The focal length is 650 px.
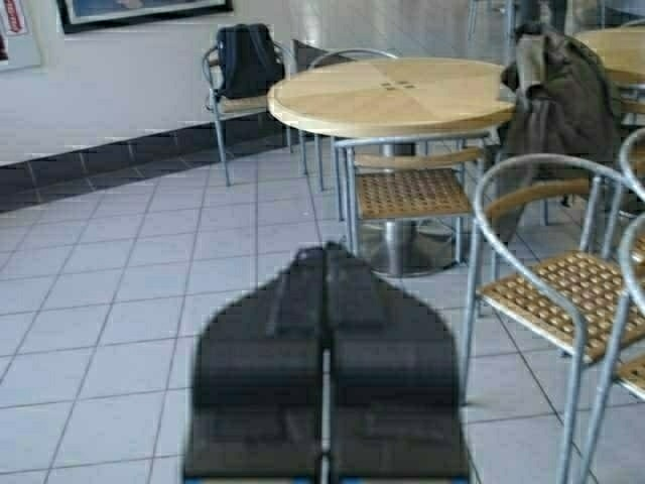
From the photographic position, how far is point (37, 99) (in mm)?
3309

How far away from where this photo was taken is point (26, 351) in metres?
2.147

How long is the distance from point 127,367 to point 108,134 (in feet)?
6.038

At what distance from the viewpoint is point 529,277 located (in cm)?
132.4

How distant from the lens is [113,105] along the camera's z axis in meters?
3.468

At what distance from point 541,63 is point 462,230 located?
2.151 feet

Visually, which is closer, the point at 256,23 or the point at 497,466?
the point at 497,466

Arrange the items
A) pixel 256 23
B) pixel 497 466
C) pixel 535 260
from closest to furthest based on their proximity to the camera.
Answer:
pixel 497 466 → pixel 535 260 → pixel 256 23

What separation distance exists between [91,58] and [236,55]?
0.756 metres

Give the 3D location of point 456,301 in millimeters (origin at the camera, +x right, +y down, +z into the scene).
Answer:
(368, 258, 2220)

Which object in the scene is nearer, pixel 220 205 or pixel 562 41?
pixel 562 41

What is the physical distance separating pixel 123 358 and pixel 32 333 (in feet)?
1.335

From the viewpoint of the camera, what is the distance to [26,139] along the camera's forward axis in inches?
131.92

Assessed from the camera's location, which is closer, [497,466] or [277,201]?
[497,466]

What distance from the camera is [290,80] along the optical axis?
2.480m

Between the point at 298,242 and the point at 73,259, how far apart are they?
3.081 ft

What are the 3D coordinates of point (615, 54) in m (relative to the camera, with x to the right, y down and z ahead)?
(1.052, -0.673, 2.562)

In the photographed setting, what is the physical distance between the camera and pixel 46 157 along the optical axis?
3.419 m

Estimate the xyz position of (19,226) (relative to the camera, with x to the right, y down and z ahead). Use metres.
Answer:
(-1.520, 0.002, 3.039)

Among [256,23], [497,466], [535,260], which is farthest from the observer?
[256,23]

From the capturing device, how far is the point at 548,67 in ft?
6.978

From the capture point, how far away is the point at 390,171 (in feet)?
7.562

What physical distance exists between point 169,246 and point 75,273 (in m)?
0.382
